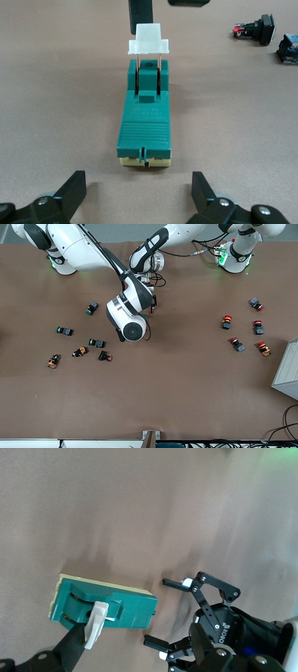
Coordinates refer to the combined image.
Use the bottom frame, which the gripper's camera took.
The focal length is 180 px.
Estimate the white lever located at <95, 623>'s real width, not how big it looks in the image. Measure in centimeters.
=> 1.3 cm
